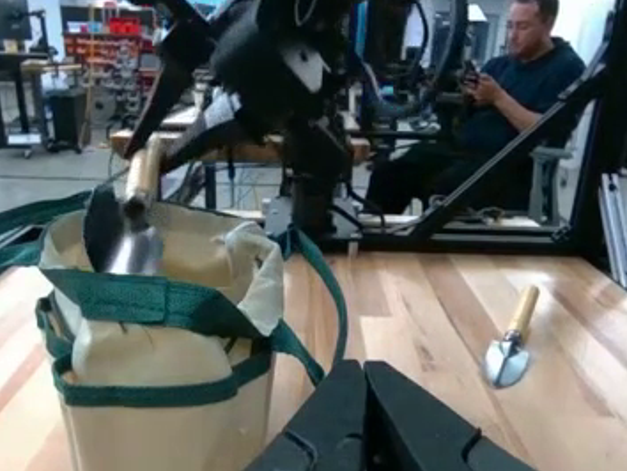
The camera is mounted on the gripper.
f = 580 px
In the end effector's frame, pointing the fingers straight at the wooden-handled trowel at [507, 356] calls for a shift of 16.2 cm right and 16.8 cm down.
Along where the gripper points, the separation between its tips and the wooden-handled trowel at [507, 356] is 36.8 cm.
